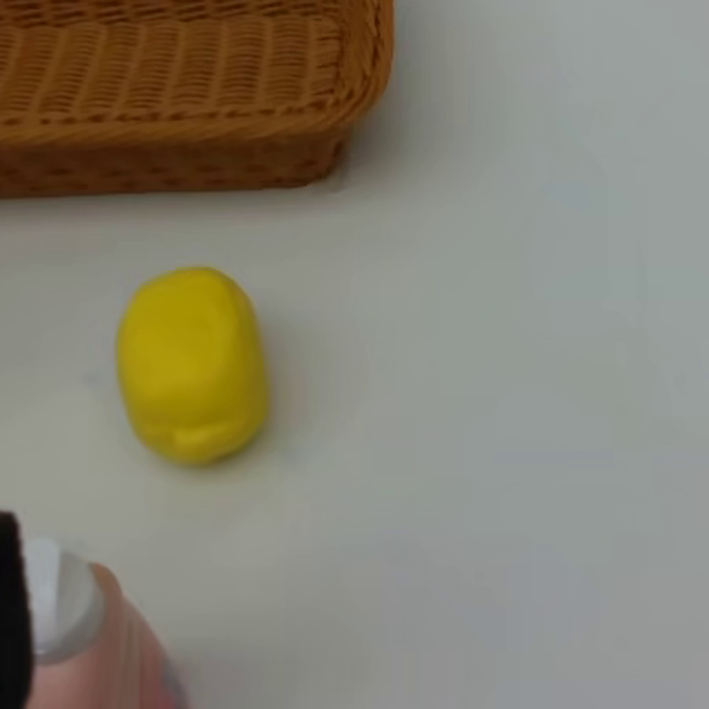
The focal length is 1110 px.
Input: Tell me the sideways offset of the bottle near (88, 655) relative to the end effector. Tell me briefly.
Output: Close to 7.7 centimetres left.
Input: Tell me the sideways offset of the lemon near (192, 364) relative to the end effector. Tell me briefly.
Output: Close to 6.5 centimetres left.
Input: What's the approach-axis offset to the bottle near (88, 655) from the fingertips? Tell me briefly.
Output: 13.9 centimetres along the approach axis.
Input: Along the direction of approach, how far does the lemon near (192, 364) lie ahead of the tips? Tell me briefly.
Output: 26.8 centimetres forward.
